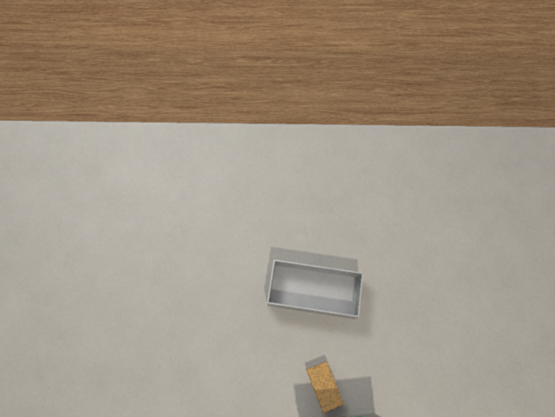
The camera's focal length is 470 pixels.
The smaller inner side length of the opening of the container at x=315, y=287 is 6 centimetres.
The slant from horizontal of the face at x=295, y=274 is 1°.
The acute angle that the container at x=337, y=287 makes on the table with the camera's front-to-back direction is 81°.
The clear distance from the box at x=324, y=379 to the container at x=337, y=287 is 6 centimetres.
